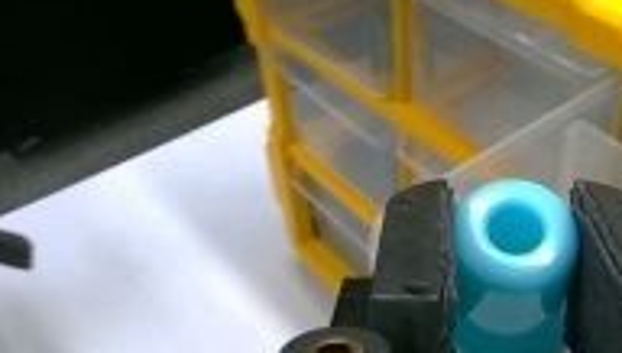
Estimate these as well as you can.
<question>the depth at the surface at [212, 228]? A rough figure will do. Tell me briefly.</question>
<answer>Maybe 61 centimeters.</answer>
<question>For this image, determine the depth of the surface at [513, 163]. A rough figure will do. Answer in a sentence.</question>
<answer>I'd estimate 20 centimeters.</answer>
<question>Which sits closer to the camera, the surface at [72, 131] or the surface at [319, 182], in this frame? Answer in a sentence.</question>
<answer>The surface at [319, 182] is in front.</answer>
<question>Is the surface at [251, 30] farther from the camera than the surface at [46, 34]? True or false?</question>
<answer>false</answer>
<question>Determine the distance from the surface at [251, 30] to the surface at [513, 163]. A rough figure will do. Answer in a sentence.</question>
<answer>My estimate is 27 centimeters.</answer>
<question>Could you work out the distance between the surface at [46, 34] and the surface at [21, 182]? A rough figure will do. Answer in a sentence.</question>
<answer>They're about 32 centimeters apart.</answer>
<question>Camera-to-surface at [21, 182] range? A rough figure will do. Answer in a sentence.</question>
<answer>Its depth is about 162 centimeters.</answer>
